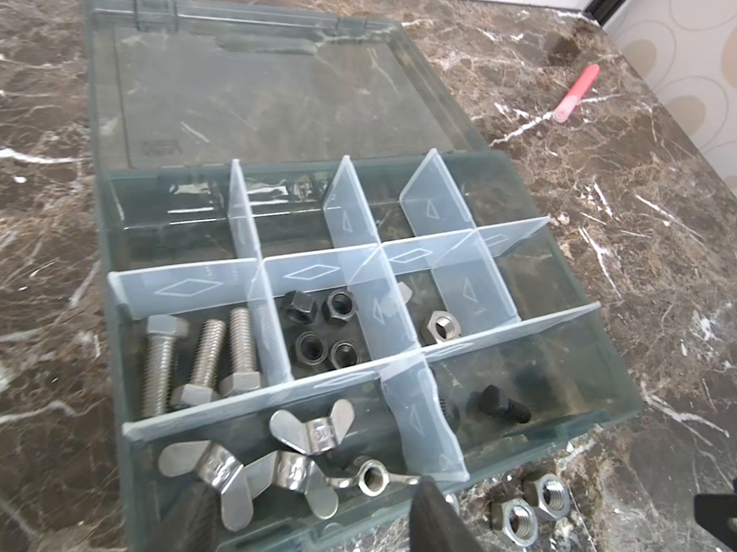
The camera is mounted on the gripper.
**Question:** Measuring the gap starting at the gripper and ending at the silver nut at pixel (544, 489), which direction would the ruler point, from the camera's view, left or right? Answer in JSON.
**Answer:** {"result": "right"}

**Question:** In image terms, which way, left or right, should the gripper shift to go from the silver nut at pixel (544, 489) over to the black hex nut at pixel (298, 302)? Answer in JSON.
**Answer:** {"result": "left"}

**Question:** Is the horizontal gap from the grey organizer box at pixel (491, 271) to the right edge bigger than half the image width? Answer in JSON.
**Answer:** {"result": "no"}

